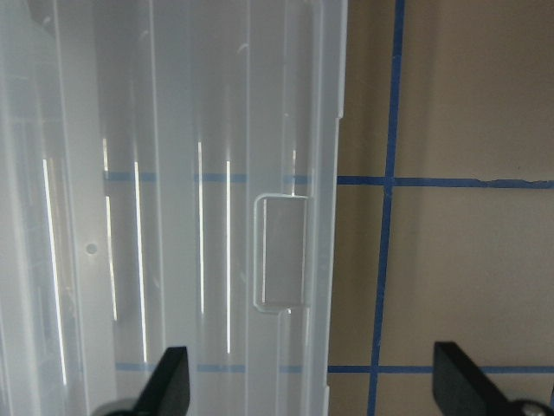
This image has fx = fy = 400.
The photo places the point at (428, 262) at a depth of 484 mm.
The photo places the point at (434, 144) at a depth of 457 mm.
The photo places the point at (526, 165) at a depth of 464 mm.
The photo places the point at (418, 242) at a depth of 479 mm.
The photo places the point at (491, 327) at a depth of 503 mm.
